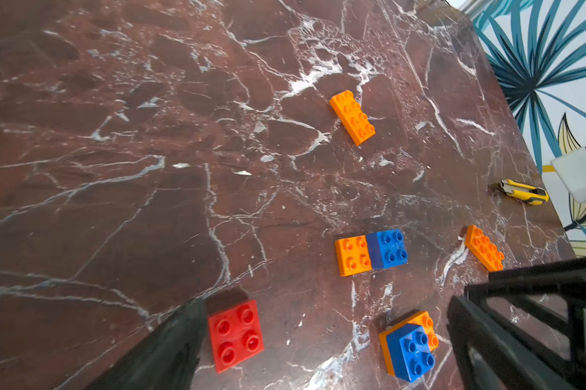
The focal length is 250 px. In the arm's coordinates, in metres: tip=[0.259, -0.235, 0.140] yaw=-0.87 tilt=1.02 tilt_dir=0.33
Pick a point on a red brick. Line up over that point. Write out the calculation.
Red brick: at (236, 333)
Going straight down, the gripper lands at: (246, 301)
Error right in the picture ~ -0.005 m
Error up in the picture ~ -0.018 m
Picture right, in the arm's axes = (cos(yaw), sin(yaw)) = (cos(-0.87), sin(-0.87)) = (0.645, -0.764)
Picture up, in the arm's axes = (-sin(yaw), cos(yaw)) = (0.764, 0.645)
Move = error right * picture right + error up * picture up = -0.005 * (0.645, -0.764) + (-0.018) * (0.764, 0.645) = (-0.017, -0.008) m
Goal = tip + move = (0.259, -0.235) + (-0.017, -0.008) = (0.242, -0.243) m
Length of the move = sqrt((-0.017)**2 + (-0.008)**2) = 0.019 m
Already lined up (within 0.02 m)? 0.019 < 0.02, so yes
